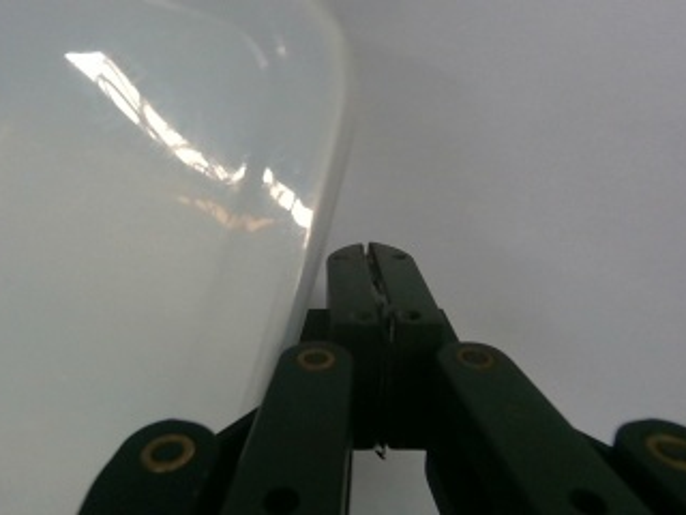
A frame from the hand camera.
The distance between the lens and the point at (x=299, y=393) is 6.5 cm.
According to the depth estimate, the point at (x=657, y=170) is 15.5 cm from the camera.
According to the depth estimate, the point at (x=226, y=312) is 13.9 cm from the camera.
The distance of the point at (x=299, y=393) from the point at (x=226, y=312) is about 7.9 cm.
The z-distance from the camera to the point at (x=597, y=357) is 14.1 cm.
